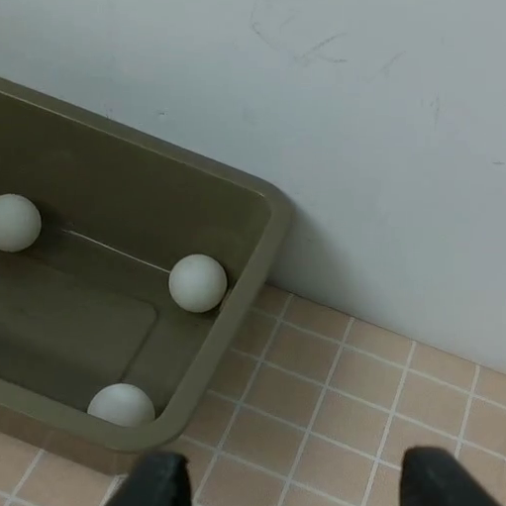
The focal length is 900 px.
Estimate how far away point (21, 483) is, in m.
0.53
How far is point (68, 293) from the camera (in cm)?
62.6
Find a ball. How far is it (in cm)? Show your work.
Position in the image: (197, 277)
Edge pixels: (177, 303), (217, 264)
Apparent span = √((217 − 177)² + (303 − 264)²) = 56 px
Real span ≈ 3.9 cm
Depth = focal length × real span ÷ apparent span = 900 × 3.9 ÷ 56 = 62.7 cm
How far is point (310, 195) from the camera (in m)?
0.60
